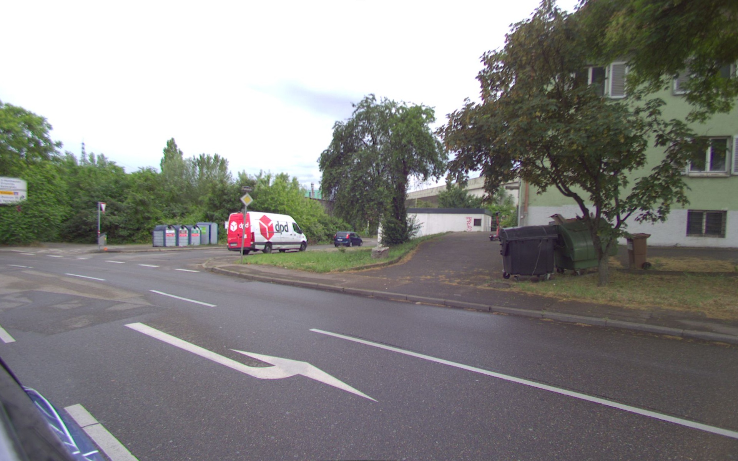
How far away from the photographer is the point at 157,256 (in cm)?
2362

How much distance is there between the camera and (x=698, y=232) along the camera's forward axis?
13.9 meters

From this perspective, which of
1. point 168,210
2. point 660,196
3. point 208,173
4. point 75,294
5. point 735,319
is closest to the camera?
point 735,319

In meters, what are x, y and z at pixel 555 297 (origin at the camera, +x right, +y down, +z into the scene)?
(4.24, 1.46, 8.47)

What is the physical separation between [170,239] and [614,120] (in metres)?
30.0

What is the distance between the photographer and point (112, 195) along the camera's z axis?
38520mm

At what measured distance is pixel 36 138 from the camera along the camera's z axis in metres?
31.0

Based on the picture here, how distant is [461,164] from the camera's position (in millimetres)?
8980

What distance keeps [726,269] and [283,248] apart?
843 inches

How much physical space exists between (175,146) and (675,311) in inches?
2330

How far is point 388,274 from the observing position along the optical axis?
12120 mm

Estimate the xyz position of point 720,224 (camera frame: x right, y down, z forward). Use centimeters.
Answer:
(1286, -17, 1382)

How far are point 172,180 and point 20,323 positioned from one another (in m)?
41.4

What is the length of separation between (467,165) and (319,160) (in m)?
11.2

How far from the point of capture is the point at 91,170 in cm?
4177

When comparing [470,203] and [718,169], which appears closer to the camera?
[718,169]

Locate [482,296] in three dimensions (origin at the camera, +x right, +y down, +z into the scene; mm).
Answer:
(2676, 1473, 8630)

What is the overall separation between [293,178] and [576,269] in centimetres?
6155

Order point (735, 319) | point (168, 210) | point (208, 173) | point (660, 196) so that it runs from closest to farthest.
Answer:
point (735, 319)
point (660, 196)
point (168, 210)
point (208, 173)

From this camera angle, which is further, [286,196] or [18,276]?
[286,196]

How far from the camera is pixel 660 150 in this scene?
14.2 metres

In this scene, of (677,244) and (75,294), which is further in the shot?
(677,244)

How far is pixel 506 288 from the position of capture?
951 centimetres
